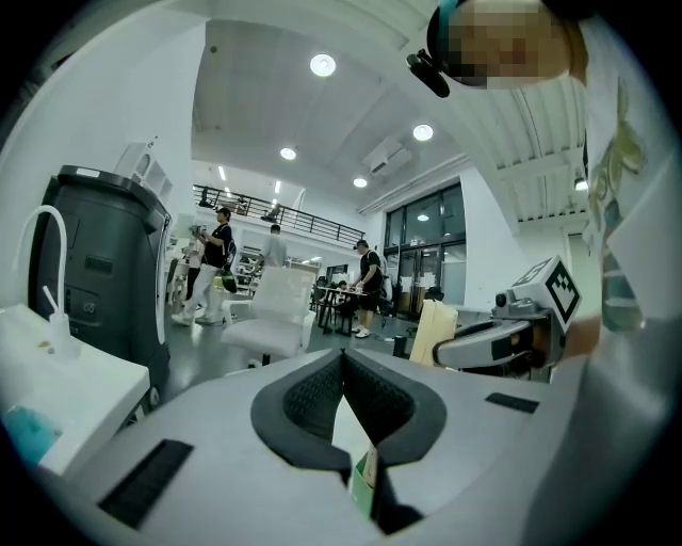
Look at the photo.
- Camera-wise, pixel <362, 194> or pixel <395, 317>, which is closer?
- Pixel <395, 317>.
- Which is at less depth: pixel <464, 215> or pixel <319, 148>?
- Pixel <464, 215>.
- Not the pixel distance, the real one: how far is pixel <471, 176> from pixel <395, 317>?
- ~5.10 meters.
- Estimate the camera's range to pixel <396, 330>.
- ~3.61 meters.
